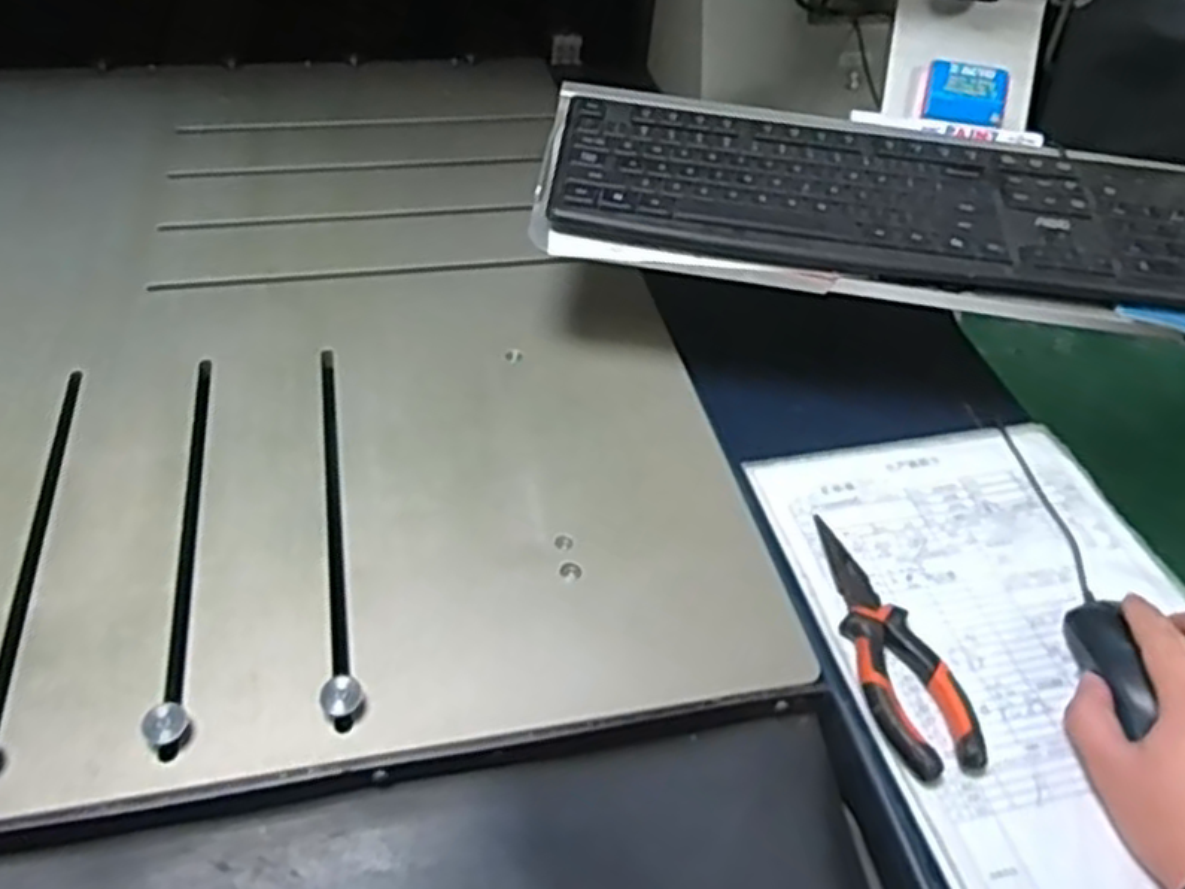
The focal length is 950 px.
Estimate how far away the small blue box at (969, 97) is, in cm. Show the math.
Opposite edges: (924, 87), (1006, 100)
Real size parallel to the image plane ≈ 6.3 cm
Size in pixels = sqrt((1006 - 924)^2 + (100 - 87)^2) = 83 px
Depth = focal length * real size / size in pixels = 950 * 6.3 / 83 = 72.1 cm
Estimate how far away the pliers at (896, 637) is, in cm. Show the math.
Opposite edges: (814, 515), (976, 775)
Real size parallel to the image plane ≈ 16.3 cm
Size in pixels = sqrt((976 - 814)^2 + (775 - 515)^2) = 306 px
Depth = focal length * real size / size in pixels = 950 * 16.3 / 306 = 50.6 cm
